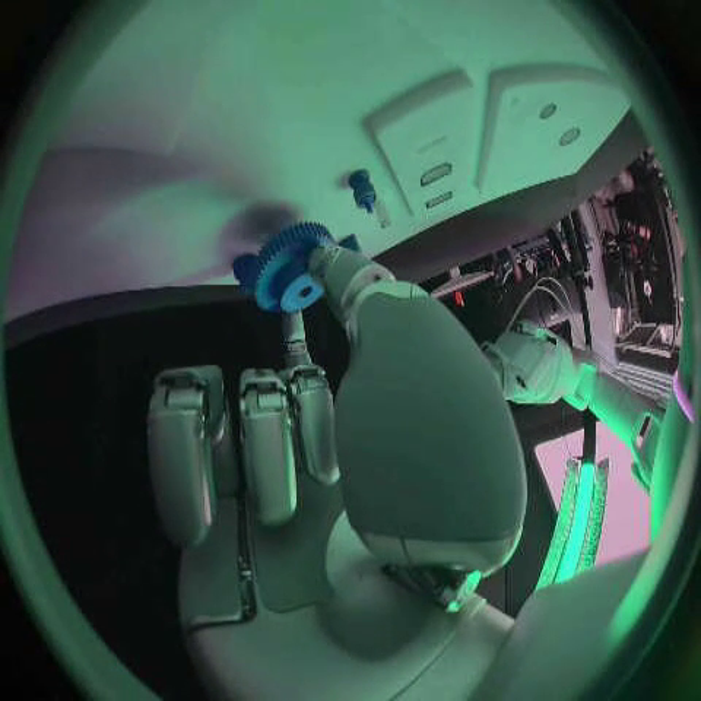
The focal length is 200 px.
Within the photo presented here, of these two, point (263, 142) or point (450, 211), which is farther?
point (450, 211)

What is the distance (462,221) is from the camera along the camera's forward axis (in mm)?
206

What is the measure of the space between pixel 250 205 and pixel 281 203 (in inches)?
0.74

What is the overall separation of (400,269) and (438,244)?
0.094m

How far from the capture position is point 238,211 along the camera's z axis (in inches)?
3.66

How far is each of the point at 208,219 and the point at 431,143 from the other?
0.127 metres

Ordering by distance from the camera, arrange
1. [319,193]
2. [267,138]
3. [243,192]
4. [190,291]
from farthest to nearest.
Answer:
[190,291] → [319,193] → [243,192] → [267,138]

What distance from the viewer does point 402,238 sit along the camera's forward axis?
22.0 cm

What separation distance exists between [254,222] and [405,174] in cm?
9.7

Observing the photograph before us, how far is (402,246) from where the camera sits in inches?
9.56

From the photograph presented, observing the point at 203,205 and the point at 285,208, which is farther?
the point at 285,208

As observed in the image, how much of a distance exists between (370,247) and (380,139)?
5.76 inches

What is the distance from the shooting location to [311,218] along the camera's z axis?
12.9cm

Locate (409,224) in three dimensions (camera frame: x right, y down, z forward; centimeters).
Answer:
(6.8, -10.7, 18.6)

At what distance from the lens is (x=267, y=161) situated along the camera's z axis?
72 millimetres

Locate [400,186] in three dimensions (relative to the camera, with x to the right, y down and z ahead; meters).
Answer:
(0.037, -0.088, 0.112)

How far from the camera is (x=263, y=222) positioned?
113 mm

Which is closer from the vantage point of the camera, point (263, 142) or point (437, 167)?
point (263, 142)

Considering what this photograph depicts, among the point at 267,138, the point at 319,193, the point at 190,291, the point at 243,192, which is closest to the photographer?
the point at 267,138

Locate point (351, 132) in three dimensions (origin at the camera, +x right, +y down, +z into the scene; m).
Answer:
(0.003, -0.082, 0.072)

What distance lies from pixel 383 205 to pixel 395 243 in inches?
4.06

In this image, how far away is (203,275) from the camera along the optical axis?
0.133 metres

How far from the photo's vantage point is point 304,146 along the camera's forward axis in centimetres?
7.2
